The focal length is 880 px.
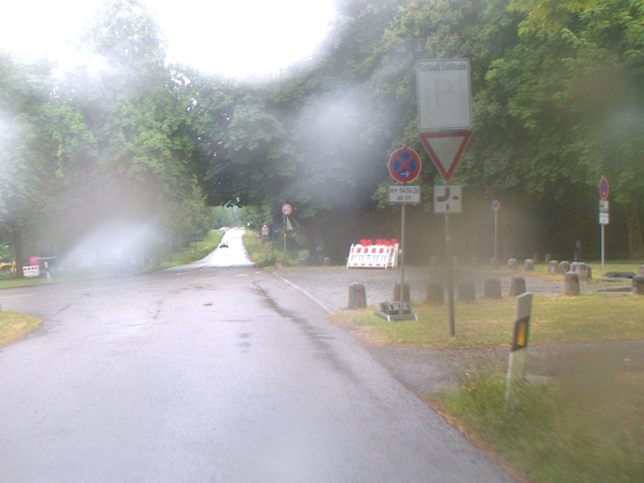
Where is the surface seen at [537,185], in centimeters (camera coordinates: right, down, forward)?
(1102, -271, 4611)

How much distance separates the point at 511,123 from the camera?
46.3 metres

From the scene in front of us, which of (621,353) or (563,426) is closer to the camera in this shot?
(563,426)

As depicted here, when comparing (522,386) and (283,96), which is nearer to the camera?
(522,386)

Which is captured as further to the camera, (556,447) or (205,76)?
(205,76)

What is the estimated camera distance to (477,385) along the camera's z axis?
8.54 m

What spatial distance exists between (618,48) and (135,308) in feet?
84.5

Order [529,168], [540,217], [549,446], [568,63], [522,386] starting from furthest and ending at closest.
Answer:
[540,217]
[529,168]
[568,63]
[522,386]
[549,446]

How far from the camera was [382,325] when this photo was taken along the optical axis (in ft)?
49.5

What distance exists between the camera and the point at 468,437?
7.00 meters

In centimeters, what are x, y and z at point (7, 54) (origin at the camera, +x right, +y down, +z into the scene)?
(-1855, -1056, 5115)

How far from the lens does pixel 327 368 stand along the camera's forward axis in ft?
34.3

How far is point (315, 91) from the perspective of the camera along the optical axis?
2004 inches

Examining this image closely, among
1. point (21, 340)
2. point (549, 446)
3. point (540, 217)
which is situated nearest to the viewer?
point (549, 446)

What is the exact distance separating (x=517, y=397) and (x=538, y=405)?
1.04 ft

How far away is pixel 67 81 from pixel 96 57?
3.33 metres

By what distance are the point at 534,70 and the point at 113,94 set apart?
23.6 meters

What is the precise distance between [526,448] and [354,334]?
25.3ft

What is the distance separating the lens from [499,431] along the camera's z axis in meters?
6.76

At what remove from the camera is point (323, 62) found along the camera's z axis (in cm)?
5060

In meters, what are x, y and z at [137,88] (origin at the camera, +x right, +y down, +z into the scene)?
(-11.77, -9.30, 55.81)

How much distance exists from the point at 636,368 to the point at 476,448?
4312 mm

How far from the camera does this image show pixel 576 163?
43812mm
